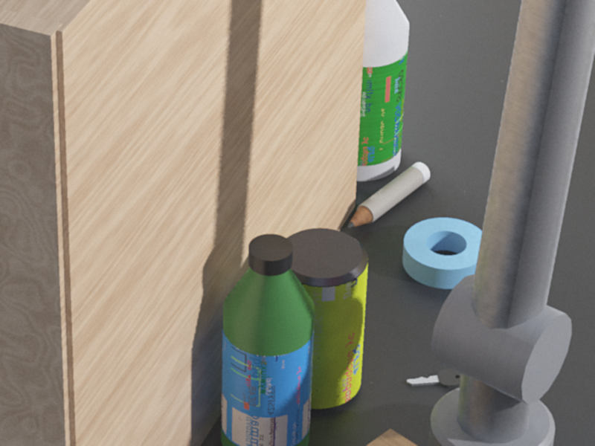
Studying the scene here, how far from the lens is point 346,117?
1898 mm

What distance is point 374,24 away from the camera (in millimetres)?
1933

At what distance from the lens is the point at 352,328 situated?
1.75 meters

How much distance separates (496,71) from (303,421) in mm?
529

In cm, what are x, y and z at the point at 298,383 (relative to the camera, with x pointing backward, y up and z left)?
(-169.8, -11.1, -0.1)

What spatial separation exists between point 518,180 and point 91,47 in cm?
34.9

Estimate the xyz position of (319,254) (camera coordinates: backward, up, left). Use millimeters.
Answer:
(-1733, -22, -15)

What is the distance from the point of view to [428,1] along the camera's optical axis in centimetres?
223.9

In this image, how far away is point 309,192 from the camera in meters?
1.85

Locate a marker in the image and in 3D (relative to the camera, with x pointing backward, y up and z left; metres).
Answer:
(390, 195), at (-1.973, 0.022, -0.075)

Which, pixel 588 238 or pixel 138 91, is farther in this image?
pixel 588 238

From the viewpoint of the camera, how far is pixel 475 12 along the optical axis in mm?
2226

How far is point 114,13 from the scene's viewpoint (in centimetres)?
139.3

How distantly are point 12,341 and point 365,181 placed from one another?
0.60 meters

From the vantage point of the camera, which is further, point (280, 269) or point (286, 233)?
point (286, 233)

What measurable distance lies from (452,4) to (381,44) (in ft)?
1.03

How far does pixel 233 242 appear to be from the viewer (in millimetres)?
1708

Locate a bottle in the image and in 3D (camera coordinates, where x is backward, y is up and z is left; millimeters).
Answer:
[267, 351], at (-1670, -87, 20)

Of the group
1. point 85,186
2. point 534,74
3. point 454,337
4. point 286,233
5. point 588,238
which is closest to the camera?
point 85,186
